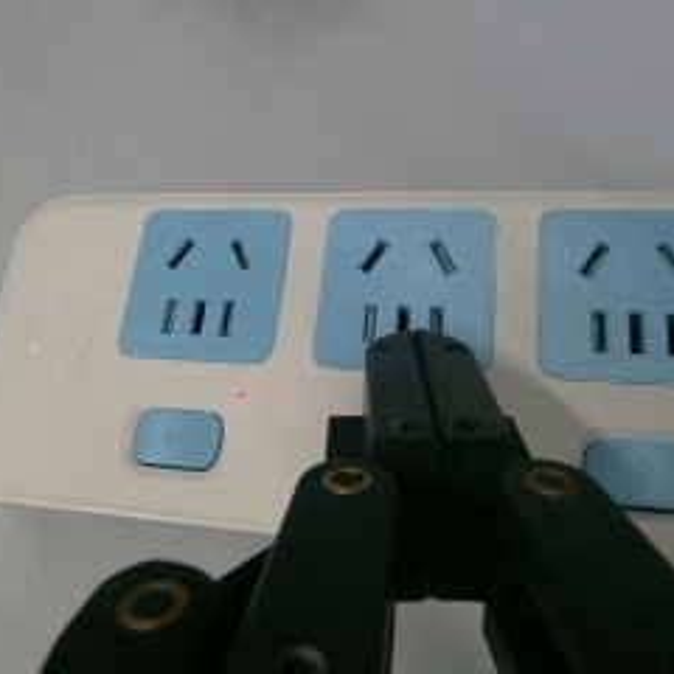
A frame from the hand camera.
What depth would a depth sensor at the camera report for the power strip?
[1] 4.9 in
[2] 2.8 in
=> 1
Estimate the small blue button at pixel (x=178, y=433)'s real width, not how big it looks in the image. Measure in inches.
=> 0.4 in
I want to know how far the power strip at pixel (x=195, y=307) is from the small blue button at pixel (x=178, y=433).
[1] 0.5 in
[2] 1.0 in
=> 2
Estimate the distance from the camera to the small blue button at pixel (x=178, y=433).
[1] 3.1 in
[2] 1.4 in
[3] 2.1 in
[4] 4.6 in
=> 4
